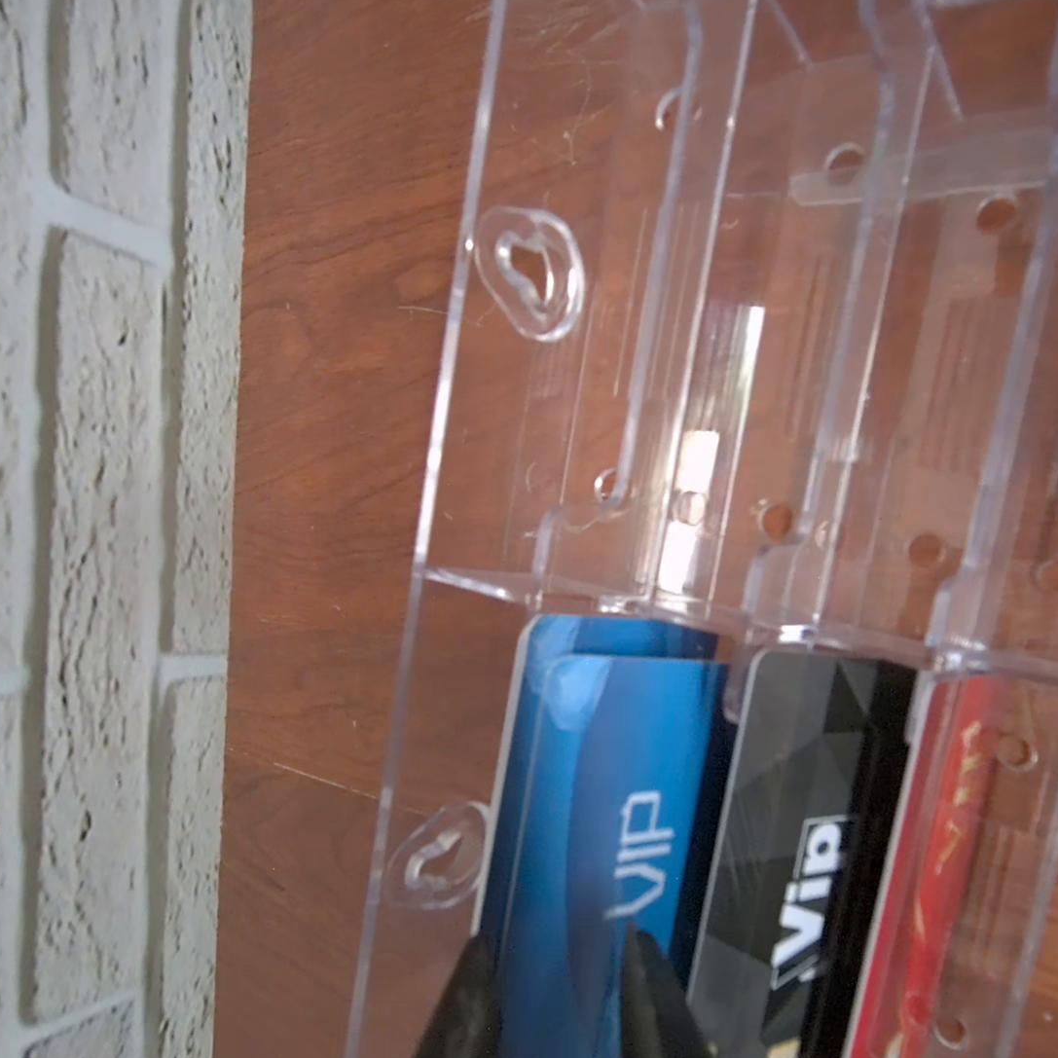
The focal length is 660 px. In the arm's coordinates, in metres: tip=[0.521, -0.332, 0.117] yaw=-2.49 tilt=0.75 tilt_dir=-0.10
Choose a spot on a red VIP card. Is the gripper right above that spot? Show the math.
Red VIP card: at (949, 839)
Where the gripper would land: (563, 952)
Error right in the picture ~ 0.043 m
Error up in the picture ~ -0.003 m
Picture right, in the arm's axes = (cos(yaw), sin(yaw)) = (cos(-2.49), sin(-2.49)) = (-0.795, -0.606)
Picture up, in the arm's axes = (-sin(yaw), cos(yaw)) = (0.606, -0.795)
Move = error right * picture right + error up * picture up = 0.043 * (-0.795, -0.606) + (-0.003) * (0.606, -0.795) = (-0.036, -0.024) m
Goal = tip + move = (0.521, -0.332) + (-0.036, -0.024) = (0.485, -0.356) m
Length of the move = sqrt((-0.036)**2 + (-0.024)**2) = 0.043 m
Lined up (within 0.02 m)? 0.043 >= 0.02, so no
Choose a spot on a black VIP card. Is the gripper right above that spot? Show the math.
Black VIP card: at (818, 839)
Where the gripper would land: (563, 952)
Error right in the picture ~ 0.027 m
Error up in the picture ~ 0.009 m
Picture right, in the arm's axes = (cos(yaw), sin(yaw)) = (cos(-2.49), sin(-2.49)) = (-0.795, -0.606)
Picture up, in the arm's axes = (-sin(yaw), cos(yaw)) = (0.606, -0.795)
Move = error right * picture right + error up * picture up = 0.027 * (-0.795, -0.606) + 0.009 * (0.606, -0.795) = (-0.016, -0.024) m
Goal = tip + move = (0.521, -0.332) + (-0.016, -0.024) = (0.505, -0.356) m
Length of the move = sqrt((-0.016)**2 + (-0.024)**2) = 0.029 m
Lined up (within 0.02 m)? 0.029 >= 0.02, so no
